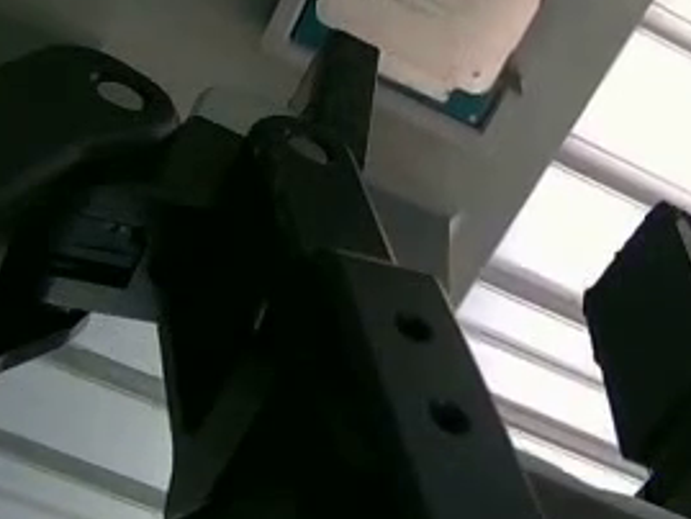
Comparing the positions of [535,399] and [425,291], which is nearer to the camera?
[425,291]

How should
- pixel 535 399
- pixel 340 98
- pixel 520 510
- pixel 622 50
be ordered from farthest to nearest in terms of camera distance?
pixel 535 399
pixel 622 50
pixel 340 98
pixel 520 510

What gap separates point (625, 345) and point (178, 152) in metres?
0.067

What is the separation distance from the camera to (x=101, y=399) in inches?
11.94

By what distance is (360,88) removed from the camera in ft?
0.438

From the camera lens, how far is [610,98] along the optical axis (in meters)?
0.243

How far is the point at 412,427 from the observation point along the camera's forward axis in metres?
0.075

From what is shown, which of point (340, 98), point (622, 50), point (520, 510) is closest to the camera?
point (520, 510)

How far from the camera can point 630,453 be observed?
0.127m

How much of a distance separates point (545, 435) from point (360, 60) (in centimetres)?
18.5

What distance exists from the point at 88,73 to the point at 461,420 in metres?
0.056

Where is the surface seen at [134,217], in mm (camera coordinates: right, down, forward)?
(-21, -4, 106)

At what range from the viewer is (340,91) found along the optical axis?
0.434 feet

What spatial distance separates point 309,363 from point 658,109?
7.12 inches

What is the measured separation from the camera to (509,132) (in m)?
0.242

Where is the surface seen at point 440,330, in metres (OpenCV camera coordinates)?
(0.008, 0.006, 0.087)

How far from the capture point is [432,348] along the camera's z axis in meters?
0.085

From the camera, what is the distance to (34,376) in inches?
11.84

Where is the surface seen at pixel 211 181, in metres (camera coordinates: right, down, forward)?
(-0.014, -0.009, 0.113)

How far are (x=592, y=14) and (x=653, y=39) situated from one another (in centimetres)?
2.0

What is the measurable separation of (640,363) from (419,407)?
67mm

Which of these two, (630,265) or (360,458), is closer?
(360,458)
